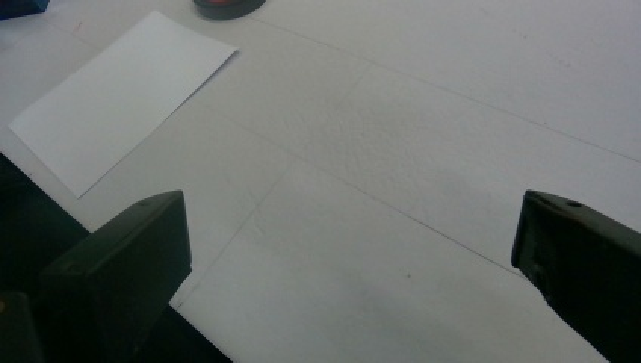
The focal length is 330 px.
(1) how much further back is the surface at (85,105) compared to the surface at (419,339)
Report lengths in mm. Roughly is fine. Leave out the unit.
Solution: 100
(2) What's the z-distance of the surface at (210,201) from the camera? Report lengths in mm. Roughly is fine. Leave out the unit.
Solution: 196
(3) Between the surface at (606,185) and the surface at (502,103), which is at greater depth?
Solution: surface at (502,103)
(4) How far apart, point to point, are the surface at (210,201) and the surface at (203,259)? Report lengths in mm. Roughly is fine. Leave out the unit.
Solution: 35
